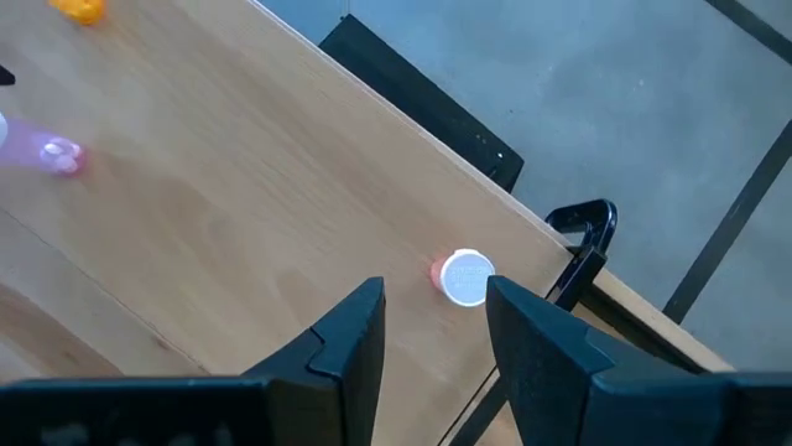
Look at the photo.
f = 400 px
Query: How far do I need to slide sideways to line up with the pink bottle near (x=34, y=149)?
Result: Left 24 cm
Query: Need depth of the pink bottle near (x=34, y=149) from the camera.
Result: 24 cm
